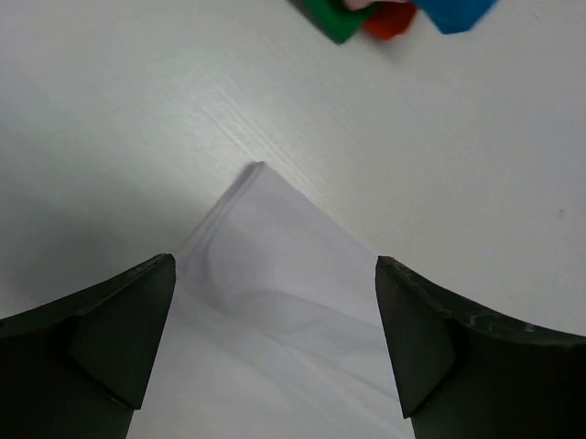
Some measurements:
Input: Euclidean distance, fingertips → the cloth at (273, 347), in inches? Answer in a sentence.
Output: I'd put it at 6.1 inches.
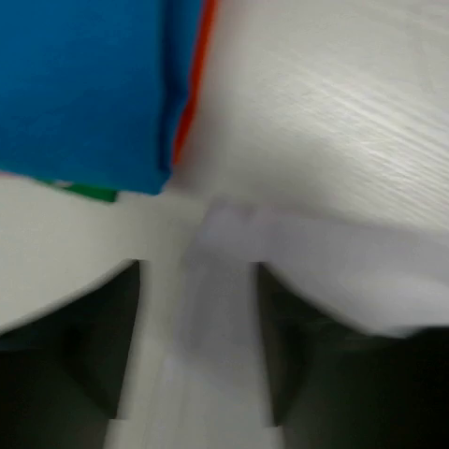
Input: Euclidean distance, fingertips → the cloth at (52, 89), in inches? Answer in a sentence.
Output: I'd put it at 3.2 inches.
